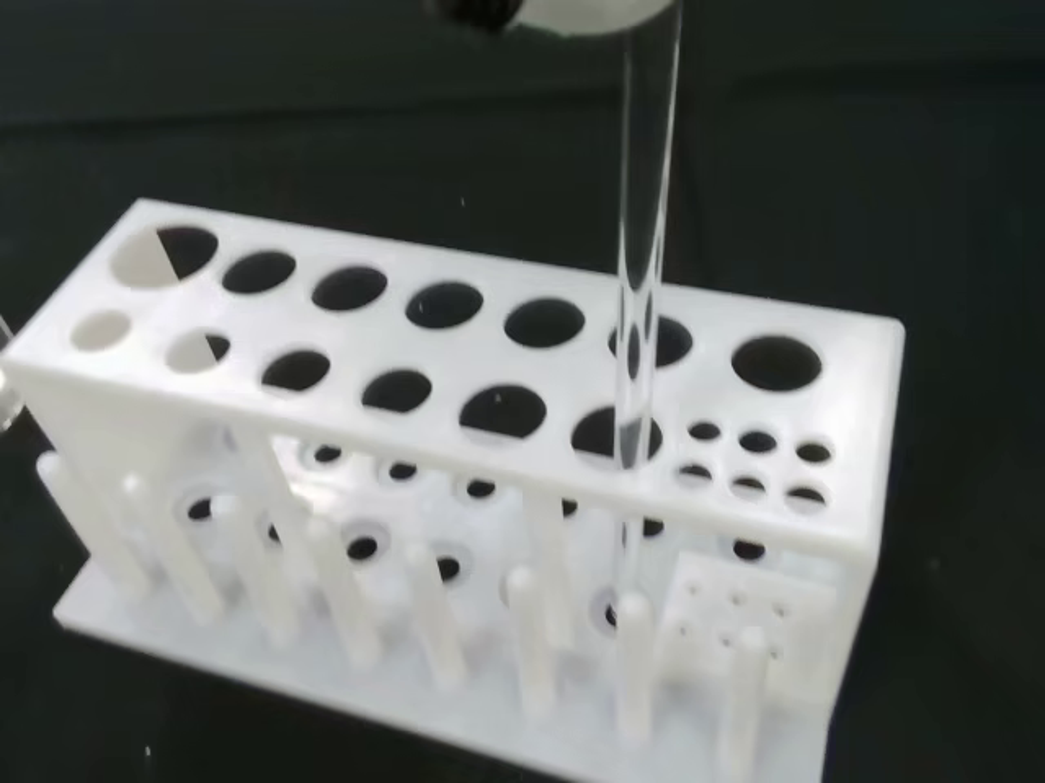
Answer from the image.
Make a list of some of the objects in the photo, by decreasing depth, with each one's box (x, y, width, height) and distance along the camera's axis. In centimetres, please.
clear glass object: [0, 316, 24, 116]; 37.3 cm
white test tube rack: [0, 201, 903, 582]; 33.6 cm
clear glass object: [614, 0, 67, 595]; 19.5 cm

